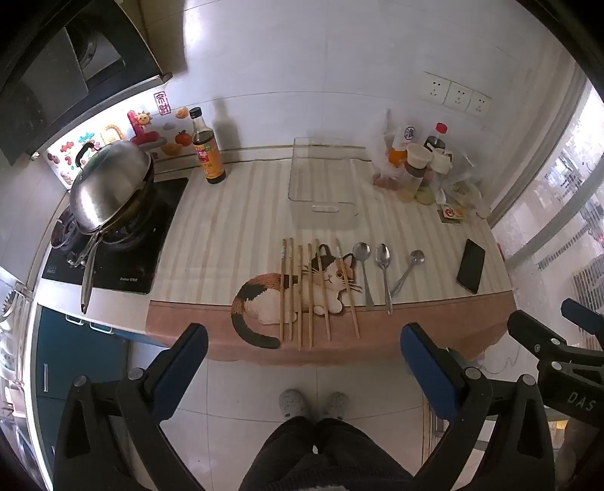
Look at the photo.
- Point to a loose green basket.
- No loose green basket in view, so I can't say.
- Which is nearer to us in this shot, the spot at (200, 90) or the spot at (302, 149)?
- The closer one is the spot at (200, 90).
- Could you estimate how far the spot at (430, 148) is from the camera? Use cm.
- I'd estimate 49.8 cm.
